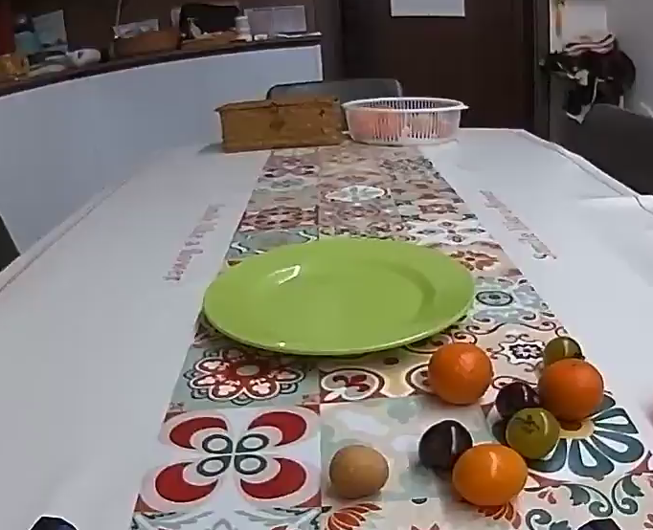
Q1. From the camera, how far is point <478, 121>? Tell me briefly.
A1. In camera coordinates, point <478, 121> has a depth of 2604 mm.

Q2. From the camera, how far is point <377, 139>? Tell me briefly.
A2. In camera coordinates, point <377, 139> has a depth of 1206 mm.

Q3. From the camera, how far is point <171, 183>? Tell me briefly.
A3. In camera coordinates, point <171, 183> has a depth of 1004 mm.

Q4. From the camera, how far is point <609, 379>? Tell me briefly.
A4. In camera coordinates, point <609, 379> has a depth of 362 mm.

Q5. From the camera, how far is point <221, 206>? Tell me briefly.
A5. In camera coordinates, point <221, 206> has a depth of 821 mm.

